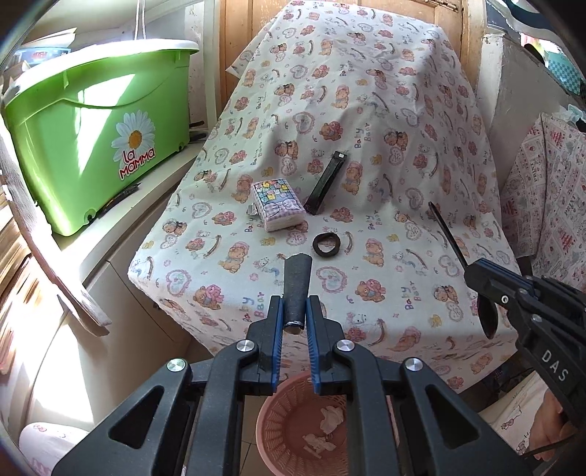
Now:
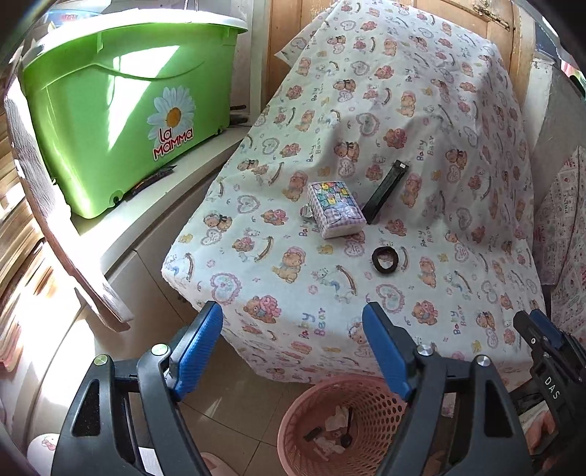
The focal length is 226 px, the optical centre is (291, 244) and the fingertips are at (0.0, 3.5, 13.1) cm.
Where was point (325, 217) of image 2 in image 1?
[265, 212]
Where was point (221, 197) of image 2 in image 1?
[178, 207]
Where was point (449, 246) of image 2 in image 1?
[399, 226]
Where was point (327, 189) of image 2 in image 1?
[267, 186]
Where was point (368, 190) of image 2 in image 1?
[310, 184]
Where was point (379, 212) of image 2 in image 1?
[323, 202]
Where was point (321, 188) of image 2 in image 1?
[262, 187]
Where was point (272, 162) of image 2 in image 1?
[222, 170]
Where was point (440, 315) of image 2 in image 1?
[388, 291]
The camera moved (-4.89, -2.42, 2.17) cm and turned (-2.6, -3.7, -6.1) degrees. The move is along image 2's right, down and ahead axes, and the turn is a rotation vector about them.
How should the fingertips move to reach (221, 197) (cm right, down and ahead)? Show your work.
Match in image 1: (178, 207)
Lens distortion: too large to triangulate
Estimated depth ≈ 29.7 cm
Right of the camera ≈ -9.7 cm
Down from the camera ≈ -6.4 cm
From the fingertips = (right, down, depth) − fingertips = (-9.7, -6.4, 29.7) − (0.0, 3.5, 13.1) = (-9.7, -9.9, 16.6) cm
If I closed now, would that point be between the fingertips? no
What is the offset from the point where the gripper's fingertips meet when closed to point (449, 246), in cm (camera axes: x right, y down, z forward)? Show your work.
Match in image 1: (399, 226)
Lens distortion: too large to triangulate
Estimated depth ≈ 26.6 cm
Right of the camera ≈ 22.7 cm
Down from the camera ≈ 0.3 cm
From the fingertips = (right, down, depth) − fingertips = (22.7, 0.3, 26.6) − (0.0, 3.5, 13.1) = (22.7, -3.2, 13.5) cm
If I closed now, would that point be between the fingertips? no
